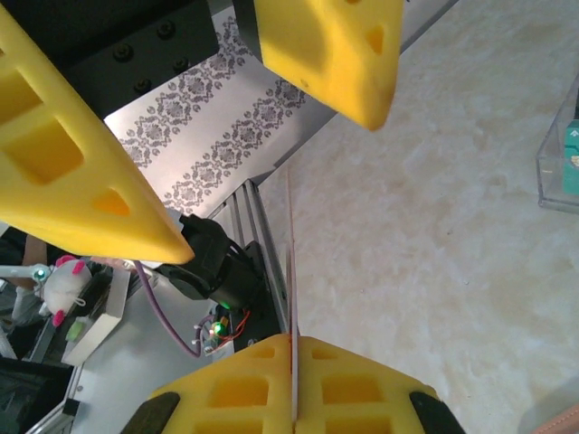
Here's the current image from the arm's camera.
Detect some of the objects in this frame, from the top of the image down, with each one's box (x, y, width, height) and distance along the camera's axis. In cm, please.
1. clear plastic box: [536, 76, 43, 138]; 27.8 cm
2. teal package: [563, 119, 16, 76]; 27.2 cm
3. white plush toy: [41, 255, 50, 71]; 75.5 cm
4. white box: [62, 269, 68, 97]; 75.9 cm

